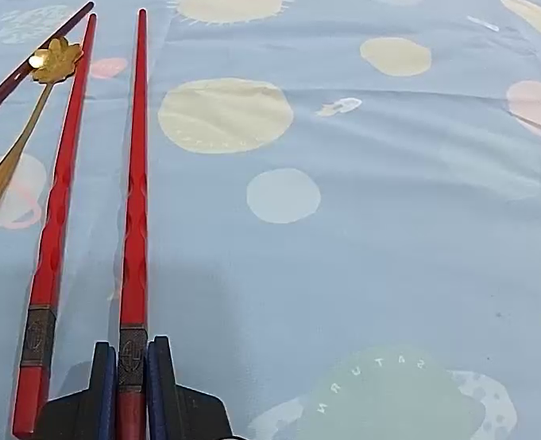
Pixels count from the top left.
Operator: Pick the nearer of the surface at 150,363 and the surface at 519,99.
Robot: the surface at 150,363
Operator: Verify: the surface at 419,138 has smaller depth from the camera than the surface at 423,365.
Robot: no
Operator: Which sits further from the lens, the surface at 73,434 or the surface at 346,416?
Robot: the surface at 346,416
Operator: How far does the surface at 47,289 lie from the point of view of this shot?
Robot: 0.13 metres
